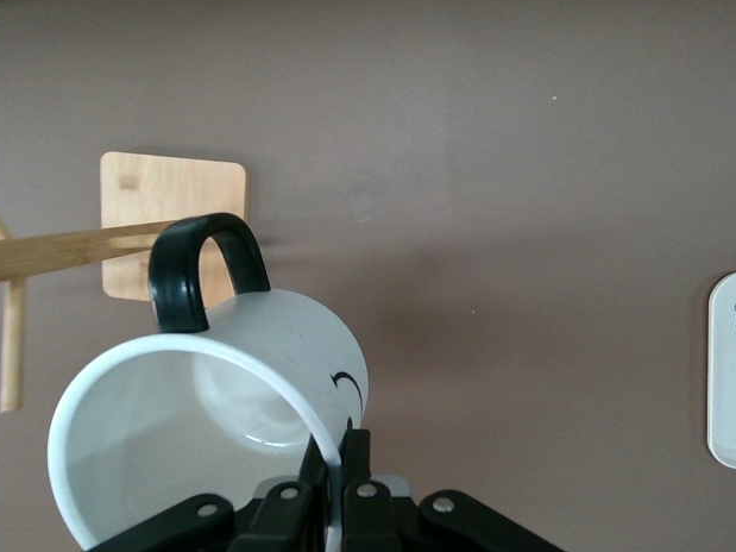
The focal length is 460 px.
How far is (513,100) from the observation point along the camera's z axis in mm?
453

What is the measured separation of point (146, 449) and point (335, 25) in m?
0.423

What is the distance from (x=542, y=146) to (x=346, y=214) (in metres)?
0.209

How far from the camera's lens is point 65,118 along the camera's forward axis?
496mm

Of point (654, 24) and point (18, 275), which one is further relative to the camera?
point (654, 24)

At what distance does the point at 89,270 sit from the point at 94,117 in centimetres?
16.9

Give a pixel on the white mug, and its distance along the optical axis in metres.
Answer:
[211, 445], 0.198 metres

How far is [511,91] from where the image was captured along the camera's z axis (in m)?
0.451

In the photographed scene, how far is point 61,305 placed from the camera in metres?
0.537

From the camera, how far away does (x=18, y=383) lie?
28.2cm

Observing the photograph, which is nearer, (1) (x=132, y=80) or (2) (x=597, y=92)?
(2) (x=597, y=92)

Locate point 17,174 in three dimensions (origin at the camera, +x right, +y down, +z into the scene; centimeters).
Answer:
(-39.0, -11.3, 51.2)

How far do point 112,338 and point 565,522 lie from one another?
57.2cm

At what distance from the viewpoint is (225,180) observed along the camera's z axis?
1.589 ft

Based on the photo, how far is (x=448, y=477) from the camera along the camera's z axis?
20.88 inches

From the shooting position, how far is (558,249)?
47.4 centimetres

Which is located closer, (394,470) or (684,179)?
(684,179)

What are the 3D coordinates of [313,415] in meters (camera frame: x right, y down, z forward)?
(-0.016, 0.041, 0.135)
